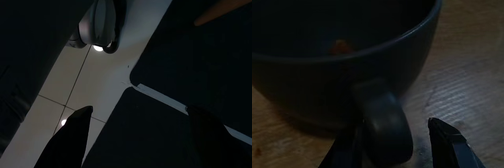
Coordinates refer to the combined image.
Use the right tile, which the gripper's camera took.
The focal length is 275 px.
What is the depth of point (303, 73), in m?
0.095
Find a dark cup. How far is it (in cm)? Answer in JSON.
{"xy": [325, 35], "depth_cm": 17.7}
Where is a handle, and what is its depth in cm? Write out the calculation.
Position in the image: (382, 126)
Opposite edges: (373, 80), (394, 164)
Span in pixels = √((394 − 373)² + (164 − 80)²) = 87 px
True span ≈ 3.1 cm
Depth = focal length × true span / span in pixels = 275 × 3.1 / 87 = 9.8 cm
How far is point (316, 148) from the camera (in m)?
0.145
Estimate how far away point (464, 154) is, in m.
0.079
